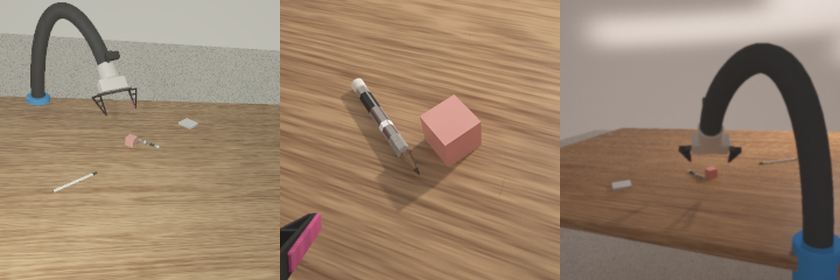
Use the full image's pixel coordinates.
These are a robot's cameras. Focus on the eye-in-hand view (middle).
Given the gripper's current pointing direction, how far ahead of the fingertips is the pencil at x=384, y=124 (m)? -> 0.118 m
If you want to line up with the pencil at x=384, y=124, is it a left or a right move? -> left
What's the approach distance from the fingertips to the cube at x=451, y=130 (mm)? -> 88 mm
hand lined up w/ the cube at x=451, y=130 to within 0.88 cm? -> no
